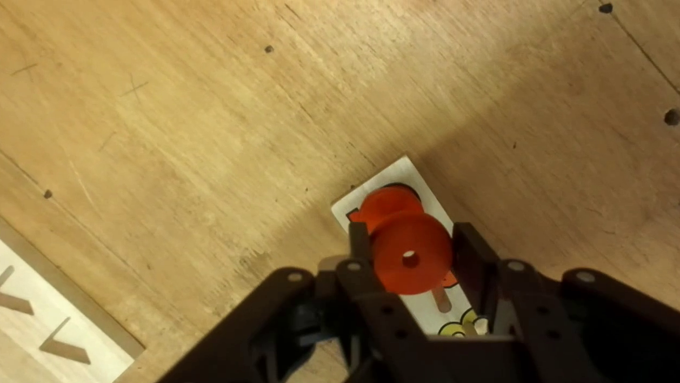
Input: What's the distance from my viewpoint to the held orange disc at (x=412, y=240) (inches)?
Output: 6.3 inches
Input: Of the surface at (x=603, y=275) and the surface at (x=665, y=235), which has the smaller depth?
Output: The surface at (x=603, y=275)
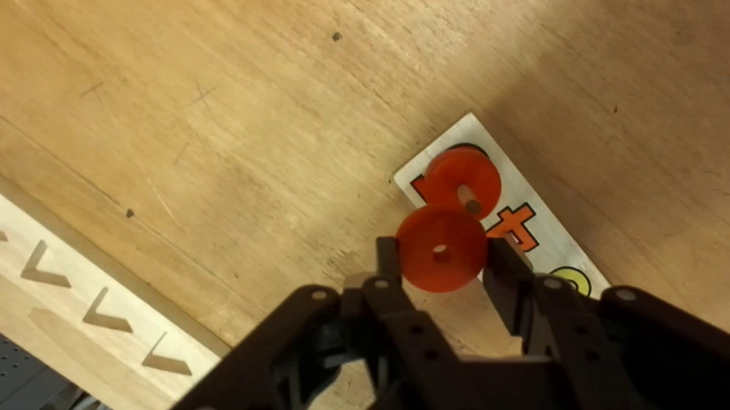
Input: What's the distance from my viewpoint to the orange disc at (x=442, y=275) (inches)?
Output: 6.6 inches
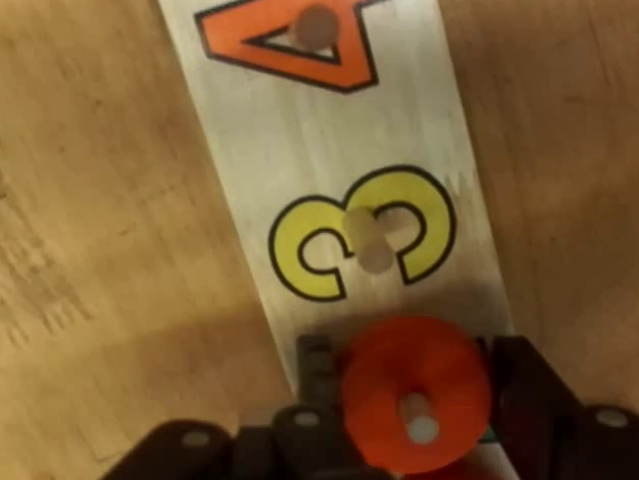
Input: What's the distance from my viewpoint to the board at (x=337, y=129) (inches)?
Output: 6.6 inches
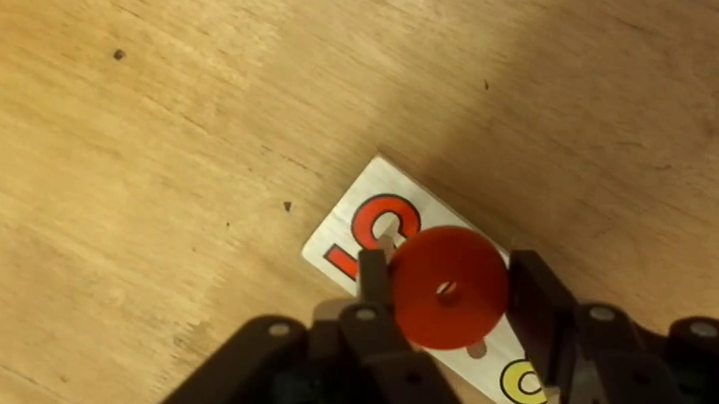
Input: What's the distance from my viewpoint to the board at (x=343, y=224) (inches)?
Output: 9.6 inches
